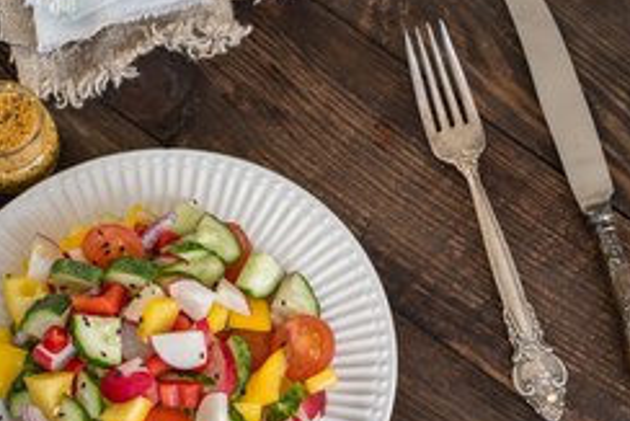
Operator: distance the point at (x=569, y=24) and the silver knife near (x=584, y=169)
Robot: 3.0 inches
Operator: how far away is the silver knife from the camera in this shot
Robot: 46.6 inches
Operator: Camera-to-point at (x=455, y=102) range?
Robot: 47.0 inches
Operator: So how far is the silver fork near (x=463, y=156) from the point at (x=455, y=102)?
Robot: 1.1 inches
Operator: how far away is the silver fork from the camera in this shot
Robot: 46.6 inches
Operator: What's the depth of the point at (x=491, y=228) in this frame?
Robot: 46.3 inches
